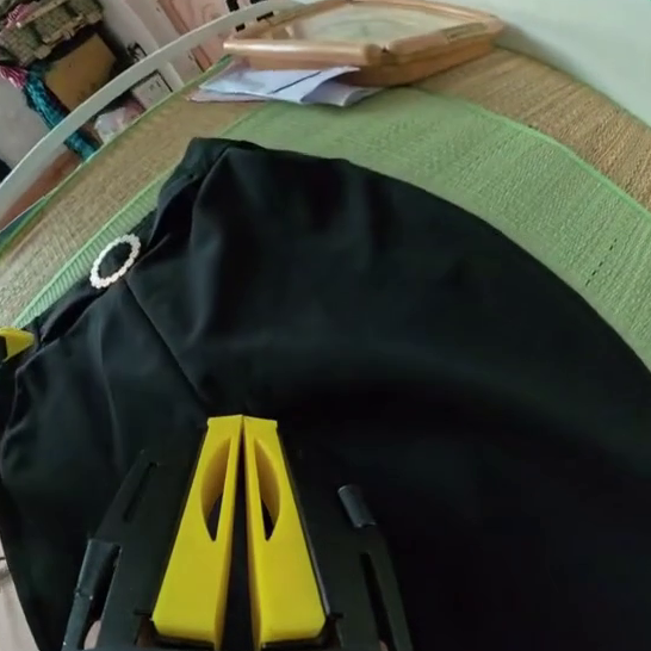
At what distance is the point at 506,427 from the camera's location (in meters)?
0.203

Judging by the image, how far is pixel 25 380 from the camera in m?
0.297

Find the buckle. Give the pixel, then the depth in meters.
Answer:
[115,261], 0.353 meters

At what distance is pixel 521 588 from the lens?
0.505 feet

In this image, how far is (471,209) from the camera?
32.4 centimetres

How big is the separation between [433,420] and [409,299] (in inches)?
3.73

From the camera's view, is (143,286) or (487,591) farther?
(143,286)

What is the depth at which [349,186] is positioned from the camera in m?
0.336

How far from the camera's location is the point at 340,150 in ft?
1.330

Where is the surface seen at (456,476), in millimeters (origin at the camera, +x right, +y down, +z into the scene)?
(86, 87, 192)

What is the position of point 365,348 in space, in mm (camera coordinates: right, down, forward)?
(28, 15, 236)

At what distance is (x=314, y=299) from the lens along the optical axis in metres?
0.275

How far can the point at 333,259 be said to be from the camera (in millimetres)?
296

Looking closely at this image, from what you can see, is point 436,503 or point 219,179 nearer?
point 436,503

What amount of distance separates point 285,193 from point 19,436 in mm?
397

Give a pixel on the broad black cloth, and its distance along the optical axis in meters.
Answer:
(438,421), 0.209 meters

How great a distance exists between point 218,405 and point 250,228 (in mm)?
179

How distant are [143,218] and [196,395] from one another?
299 mm

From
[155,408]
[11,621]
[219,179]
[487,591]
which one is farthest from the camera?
[11,621]
